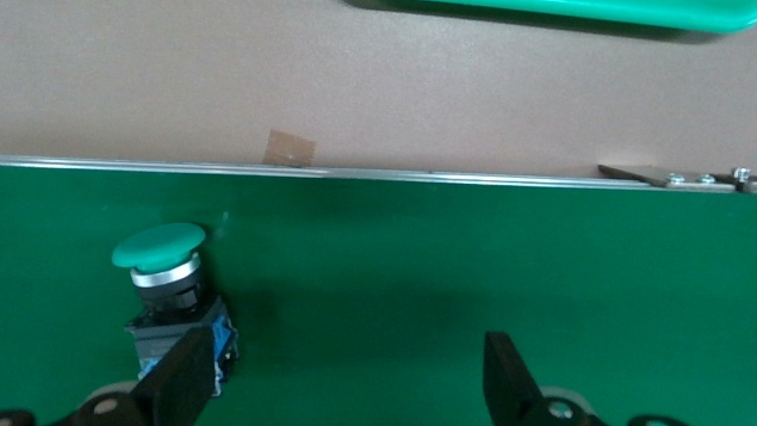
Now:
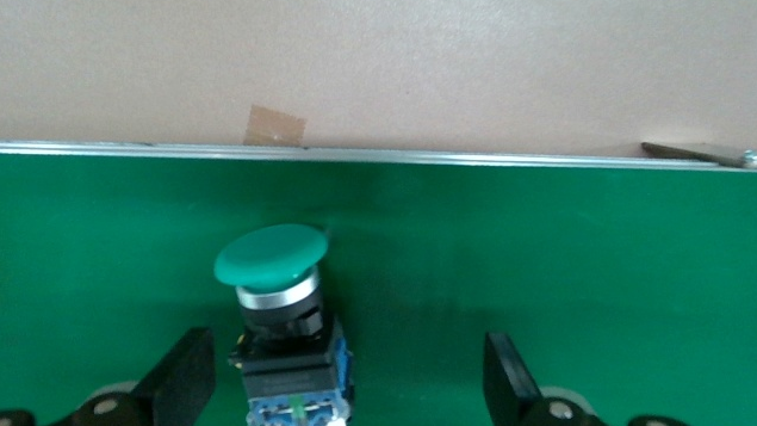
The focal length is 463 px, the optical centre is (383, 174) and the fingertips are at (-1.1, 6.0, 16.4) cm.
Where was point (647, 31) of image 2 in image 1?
[601, 73]
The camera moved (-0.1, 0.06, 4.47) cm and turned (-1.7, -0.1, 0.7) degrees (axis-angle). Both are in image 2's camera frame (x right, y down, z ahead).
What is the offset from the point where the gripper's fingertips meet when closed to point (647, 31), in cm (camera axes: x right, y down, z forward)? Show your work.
In image 1: (601, 73)
Lens distortion: small
With the camera's turn undone = (601, 73) rotated by (1.7, 0.1, -0.7) degrees = (602, 56)
Shift in x = 602 - 647 = -45 px
Pixels from centre = 602 - 383 = 219 px
Depth = (focal length * move right - pixels from centre * move ahead) / shift = (463 * (-0.1) - 219 * 4.47) / (-45) = (-46.3 - 978.93) / (-45) = -1025.23 / (-45) = 22.8 cm
Right of the camera ~ 13.1 cm
Down from the camera ~ -7.2 cm
Offset = (right, down, depth) - fingertips = (13.1, -7.2, 22.8) - (-1.1, 6.0, 16.4) = (14.2, -13.2, 6.4) cm
Between the fingers? no
